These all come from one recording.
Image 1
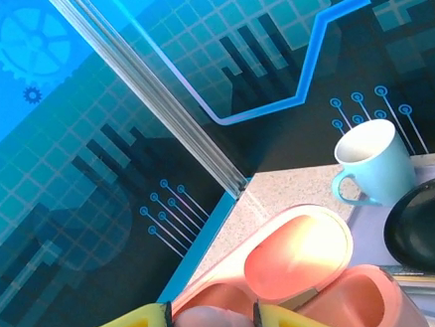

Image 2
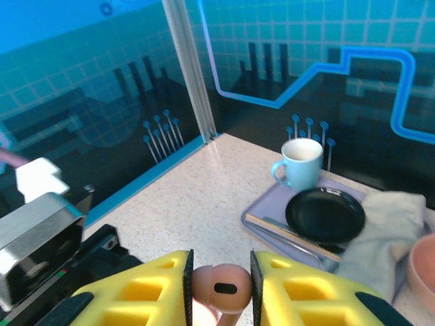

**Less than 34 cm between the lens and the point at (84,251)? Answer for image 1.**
no

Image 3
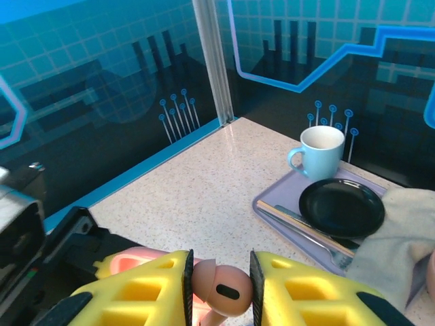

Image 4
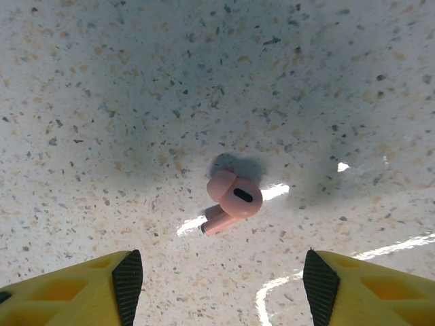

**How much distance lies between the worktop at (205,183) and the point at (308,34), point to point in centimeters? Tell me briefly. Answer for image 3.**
About 39.7 cm, straight-line.

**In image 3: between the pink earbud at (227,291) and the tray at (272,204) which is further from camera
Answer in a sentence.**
The tray is more distant.

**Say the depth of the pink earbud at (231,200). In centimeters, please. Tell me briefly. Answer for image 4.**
Looks like 10.3 cm.

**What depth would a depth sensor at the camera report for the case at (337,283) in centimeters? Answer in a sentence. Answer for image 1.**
The depth is 9.9 cm.

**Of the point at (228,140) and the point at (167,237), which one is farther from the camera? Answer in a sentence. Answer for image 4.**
The point at (167,237) is more distant.

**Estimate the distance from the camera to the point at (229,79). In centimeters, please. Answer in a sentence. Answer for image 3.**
It's 81.5 cm away.

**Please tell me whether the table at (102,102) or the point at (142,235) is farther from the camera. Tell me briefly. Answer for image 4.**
Farther: the point at (142,235)

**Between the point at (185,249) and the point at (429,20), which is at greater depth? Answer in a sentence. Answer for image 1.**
I think the point at (185,249).

